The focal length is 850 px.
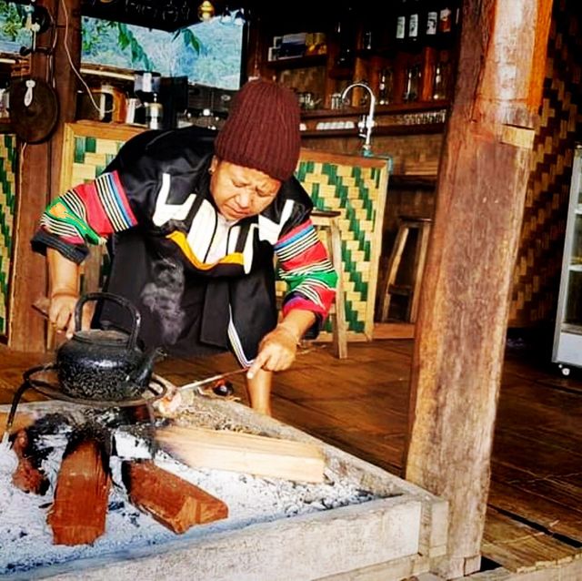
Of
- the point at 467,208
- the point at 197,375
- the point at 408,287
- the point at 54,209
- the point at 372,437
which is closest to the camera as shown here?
the point at 467,208

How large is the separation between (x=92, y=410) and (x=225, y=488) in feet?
1.87

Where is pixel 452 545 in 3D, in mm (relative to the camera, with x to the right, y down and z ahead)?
(377, 594, 1991)

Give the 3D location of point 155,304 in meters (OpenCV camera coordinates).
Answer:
(-0.43, 0.04, 2.71)

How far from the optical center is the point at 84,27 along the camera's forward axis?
10555mm

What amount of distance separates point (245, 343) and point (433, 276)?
3.19 ft

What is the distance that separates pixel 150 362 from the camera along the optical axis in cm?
196

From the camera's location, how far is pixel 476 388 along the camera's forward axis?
1.98m

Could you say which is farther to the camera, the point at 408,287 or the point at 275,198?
the point at 408,287

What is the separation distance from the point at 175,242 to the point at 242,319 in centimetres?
39

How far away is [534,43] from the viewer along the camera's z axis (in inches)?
75.7

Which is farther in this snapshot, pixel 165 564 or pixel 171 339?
pixel 171 339

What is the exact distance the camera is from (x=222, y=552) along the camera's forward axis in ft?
5.38

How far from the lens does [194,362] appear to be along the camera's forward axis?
4.38 m

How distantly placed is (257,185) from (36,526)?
1008mm

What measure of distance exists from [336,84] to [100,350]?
21.3 feet

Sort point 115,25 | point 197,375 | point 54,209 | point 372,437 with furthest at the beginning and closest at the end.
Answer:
point 115,25 > point 197,375 > point 372,437 > point 54,209

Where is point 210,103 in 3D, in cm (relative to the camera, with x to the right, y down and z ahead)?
(-71, -165, 754)

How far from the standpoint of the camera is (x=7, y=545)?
1.67 m

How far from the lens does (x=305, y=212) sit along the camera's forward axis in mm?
2613

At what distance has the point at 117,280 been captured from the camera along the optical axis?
2686mm

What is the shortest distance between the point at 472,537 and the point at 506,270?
0.63m

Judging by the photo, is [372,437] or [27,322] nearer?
[372,437]
